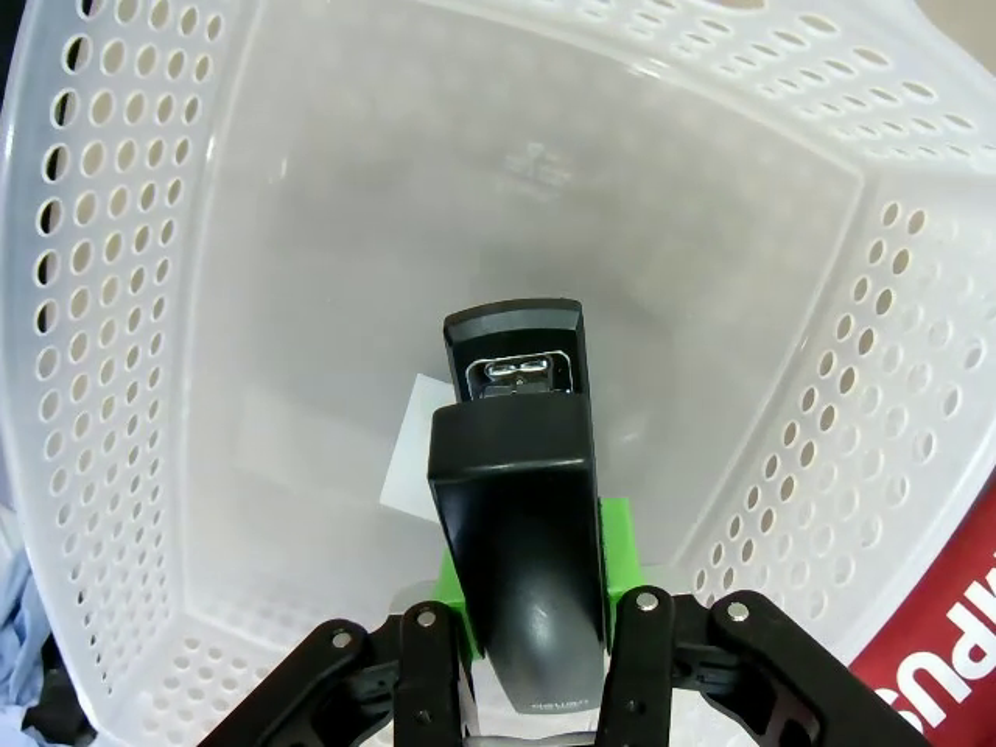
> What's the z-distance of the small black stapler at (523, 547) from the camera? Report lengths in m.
Looks like 0.098 m.
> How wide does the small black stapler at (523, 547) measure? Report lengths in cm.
Something like 2.7 cm.
